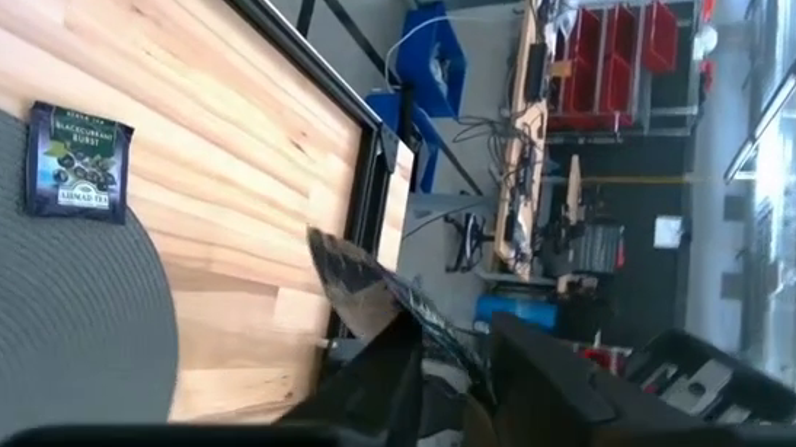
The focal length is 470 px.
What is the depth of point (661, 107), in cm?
489.9
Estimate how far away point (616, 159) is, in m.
4.943
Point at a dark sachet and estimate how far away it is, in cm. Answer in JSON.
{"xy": [79, 143], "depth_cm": 32.3}
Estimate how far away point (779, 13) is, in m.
4.527
